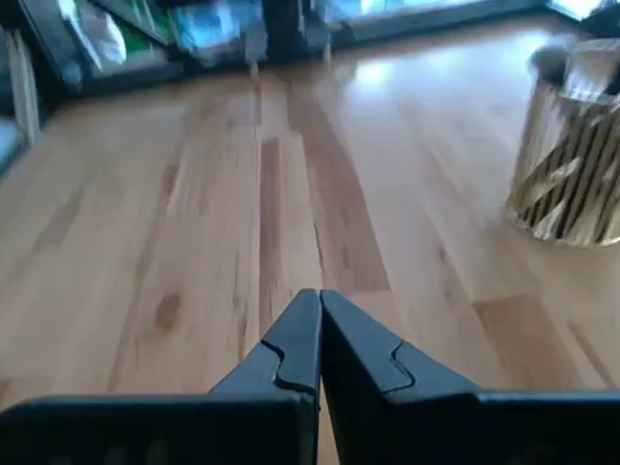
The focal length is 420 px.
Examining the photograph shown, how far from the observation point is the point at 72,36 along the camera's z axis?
600 mm

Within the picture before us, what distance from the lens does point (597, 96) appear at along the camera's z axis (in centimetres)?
23.0

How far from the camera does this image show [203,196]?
1.261ft

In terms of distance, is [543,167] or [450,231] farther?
[450,231]

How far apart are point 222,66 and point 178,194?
30.2 centimetres

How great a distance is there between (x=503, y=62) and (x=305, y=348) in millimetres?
543

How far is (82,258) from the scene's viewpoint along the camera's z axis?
341mm

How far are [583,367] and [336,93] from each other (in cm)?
38.8

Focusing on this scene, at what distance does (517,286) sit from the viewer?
266 millimetres

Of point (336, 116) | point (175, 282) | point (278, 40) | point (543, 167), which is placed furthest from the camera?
point (278, 40)

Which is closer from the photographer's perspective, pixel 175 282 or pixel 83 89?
pixel 175 282

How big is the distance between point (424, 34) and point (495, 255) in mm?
450

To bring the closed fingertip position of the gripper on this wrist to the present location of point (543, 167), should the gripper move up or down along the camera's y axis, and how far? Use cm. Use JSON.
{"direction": "up", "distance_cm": 6.0}

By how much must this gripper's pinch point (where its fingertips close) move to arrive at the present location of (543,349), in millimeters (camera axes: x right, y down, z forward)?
(122, 44, 123)

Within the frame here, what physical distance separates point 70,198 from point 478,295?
387 millimetres

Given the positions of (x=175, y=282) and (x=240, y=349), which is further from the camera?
(x=175, y=282)

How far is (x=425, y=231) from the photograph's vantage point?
0.313 metres

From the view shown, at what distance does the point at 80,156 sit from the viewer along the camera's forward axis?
0.481 metres

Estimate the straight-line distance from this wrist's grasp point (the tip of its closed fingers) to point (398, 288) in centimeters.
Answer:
17.6

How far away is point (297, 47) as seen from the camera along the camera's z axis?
1.967ft

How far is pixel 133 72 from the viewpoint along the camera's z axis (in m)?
0.618

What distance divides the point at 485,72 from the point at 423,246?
30.2 cm

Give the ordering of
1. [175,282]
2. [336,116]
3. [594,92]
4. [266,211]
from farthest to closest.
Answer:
1. [336,116]
2. [266,211]
3. [175,282]
4. [594,92]

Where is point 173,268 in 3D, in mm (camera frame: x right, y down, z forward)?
(-105, 27, 318)

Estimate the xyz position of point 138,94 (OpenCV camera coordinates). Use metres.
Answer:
(-0.255, -0.204, 0.608)

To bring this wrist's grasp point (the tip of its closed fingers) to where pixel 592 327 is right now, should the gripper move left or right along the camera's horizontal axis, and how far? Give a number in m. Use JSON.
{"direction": "right", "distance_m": 0.152}

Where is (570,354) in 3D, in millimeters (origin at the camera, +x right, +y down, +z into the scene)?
(138, 65, 229)
